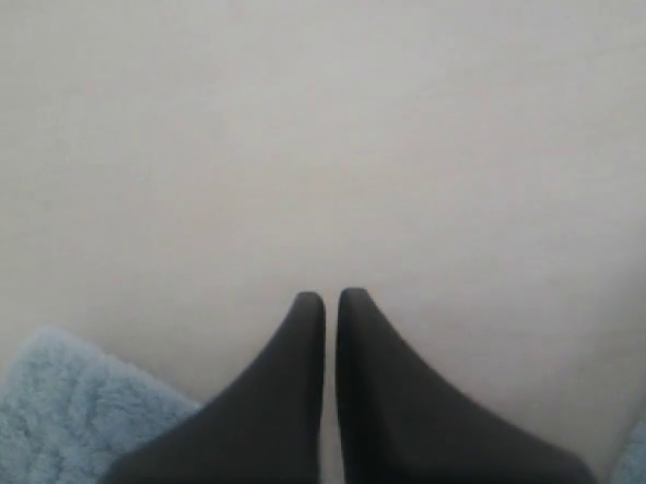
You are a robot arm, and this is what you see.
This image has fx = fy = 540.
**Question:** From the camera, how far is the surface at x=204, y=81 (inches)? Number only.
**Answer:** 6.5

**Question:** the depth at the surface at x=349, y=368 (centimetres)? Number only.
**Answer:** 9.6

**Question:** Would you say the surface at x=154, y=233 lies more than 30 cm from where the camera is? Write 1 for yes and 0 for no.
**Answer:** 0

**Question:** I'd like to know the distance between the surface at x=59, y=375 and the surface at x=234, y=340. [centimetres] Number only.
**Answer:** 4.1

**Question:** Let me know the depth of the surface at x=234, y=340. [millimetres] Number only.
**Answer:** 141

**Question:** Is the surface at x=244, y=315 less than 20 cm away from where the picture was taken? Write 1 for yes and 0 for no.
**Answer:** 1

